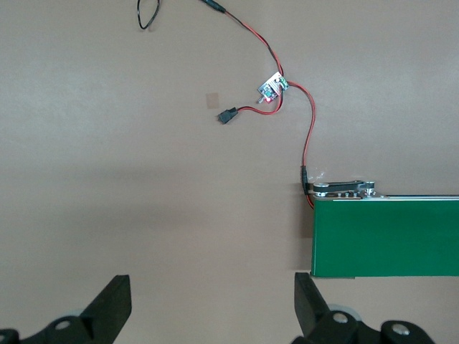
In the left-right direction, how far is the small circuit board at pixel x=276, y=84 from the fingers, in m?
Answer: Right: 0.094 m.
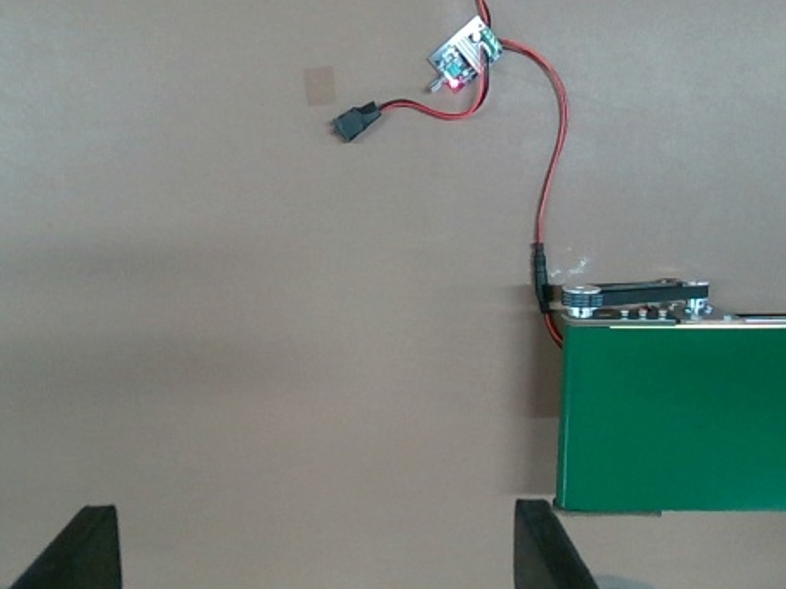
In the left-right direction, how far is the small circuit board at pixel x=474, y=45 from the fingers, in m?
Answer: Right: 0.097 m.
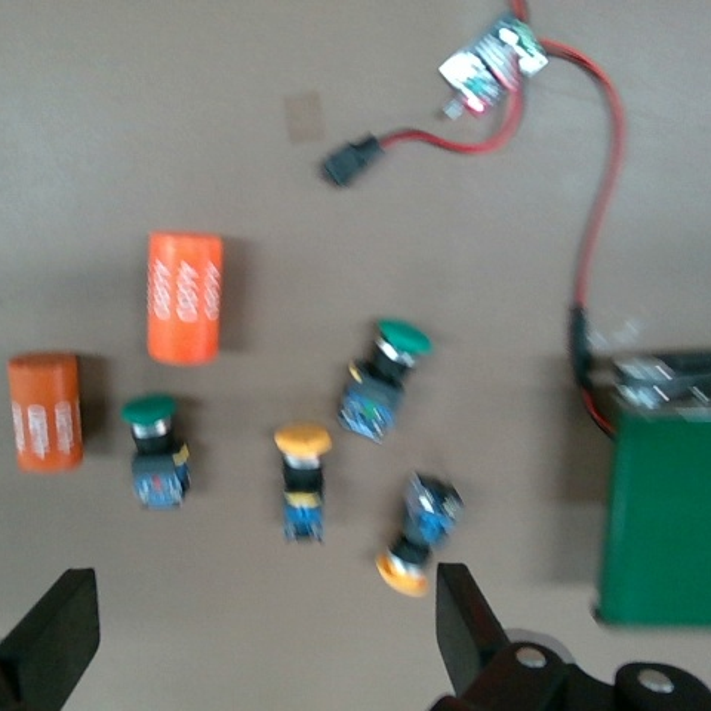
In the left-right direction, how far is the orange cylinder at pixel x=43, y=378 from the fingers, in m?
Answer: Left: 0.169 m.
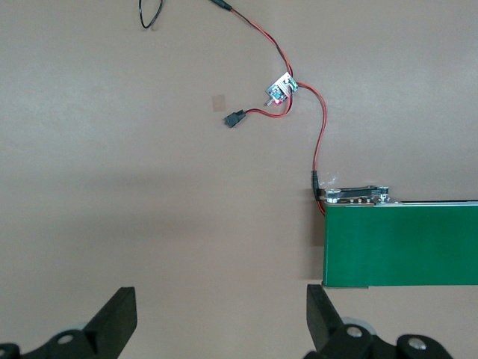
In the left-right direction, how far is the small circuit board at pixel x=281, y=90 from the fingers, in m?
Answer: Right: 0.082 m.
